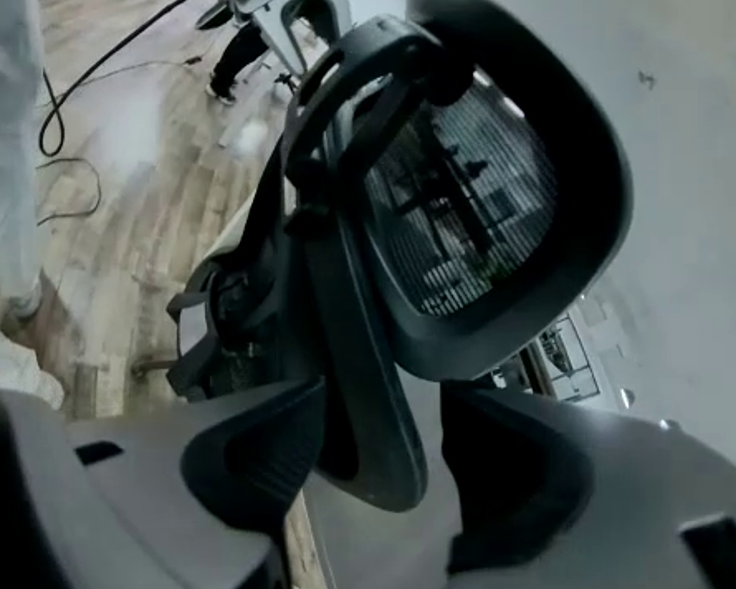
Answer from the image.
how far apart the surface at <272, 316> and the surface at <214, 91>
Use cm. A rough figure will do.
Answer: I'd say 203cm.
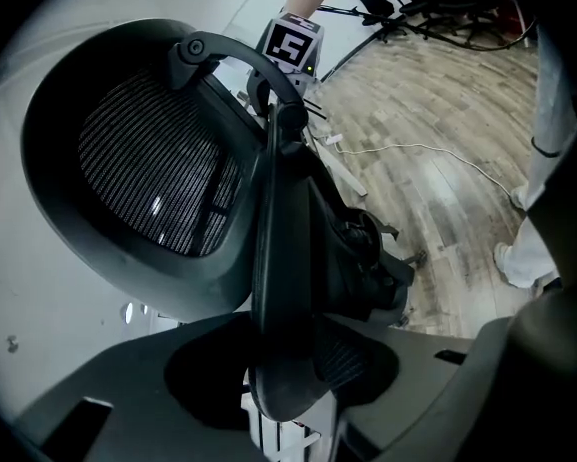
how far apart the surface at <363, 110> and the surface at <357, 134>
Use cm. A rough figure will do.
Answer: I'd say 37cm.
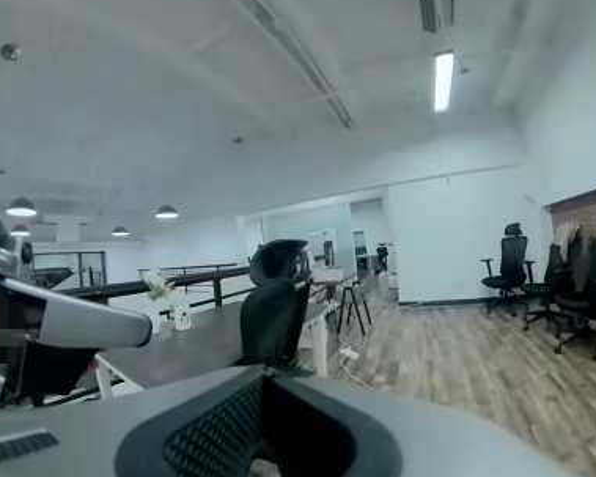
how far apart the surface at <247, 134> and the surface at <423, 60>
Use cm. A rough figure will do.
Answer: I'd say 300cm.
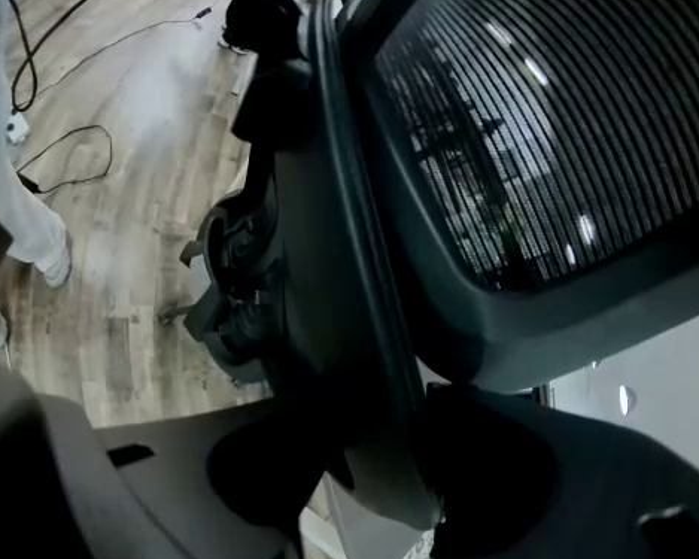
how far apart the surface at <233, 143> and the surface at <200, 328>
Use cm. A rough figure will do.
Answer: I'd say 108cm.
